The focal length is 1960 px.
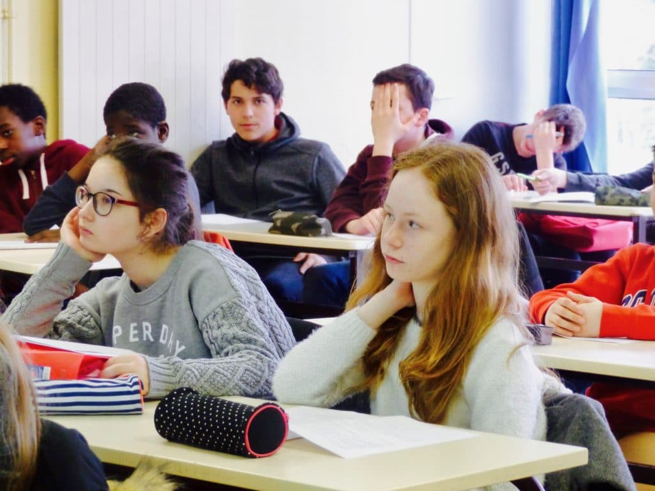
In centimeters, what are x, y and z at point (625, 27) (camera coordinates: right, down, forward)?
(190, -139, 1251)

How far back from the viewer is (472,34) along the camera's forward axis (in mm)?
12142

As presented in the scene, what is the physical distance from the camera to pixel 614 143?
12.6m

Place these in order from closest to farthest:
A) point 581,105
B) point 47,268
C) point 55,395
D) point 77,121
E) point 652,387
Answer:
1. point 55,395
2. point 652,387
3. point 47,268
4. point 77,121
5. point 581,105

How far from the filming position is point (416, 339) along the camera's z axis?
3.34 metres

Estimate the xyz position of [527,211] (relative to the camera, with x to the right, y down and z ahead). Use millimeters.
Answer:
(857, -144, 8397)

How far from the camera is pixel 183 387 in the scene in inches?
113

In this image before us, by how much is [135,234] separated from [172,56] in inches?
201

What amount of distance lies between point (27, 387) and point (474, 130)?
8890mm

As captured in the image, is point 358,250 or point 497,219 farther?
point 358,250

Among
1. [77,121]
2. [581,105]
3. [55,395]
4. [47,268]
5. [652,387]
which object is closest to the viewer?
[55,395]

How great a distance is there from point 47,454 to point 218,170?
6.95 m

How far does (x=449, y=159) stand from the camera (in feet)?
10.8

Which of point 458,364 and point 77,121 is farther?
point 77,121

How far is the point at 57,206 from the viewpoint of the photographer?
660 centimetres

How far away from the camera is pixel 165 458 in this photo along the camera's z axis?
2500 mm

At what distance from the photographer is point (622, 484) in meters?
2.83

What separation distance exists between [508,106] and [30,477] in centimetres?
1075

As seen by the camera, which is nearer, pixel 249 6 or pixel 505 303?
pixel 505 303

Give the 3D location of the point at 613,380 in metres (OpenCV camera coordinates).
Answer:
(0.53, 0.25, 3.61)

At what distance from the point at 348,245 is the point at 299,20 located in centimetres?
363

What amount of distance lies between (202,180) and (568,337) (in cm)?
505

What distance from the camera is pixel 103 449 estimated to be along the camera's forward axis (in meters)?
2.61
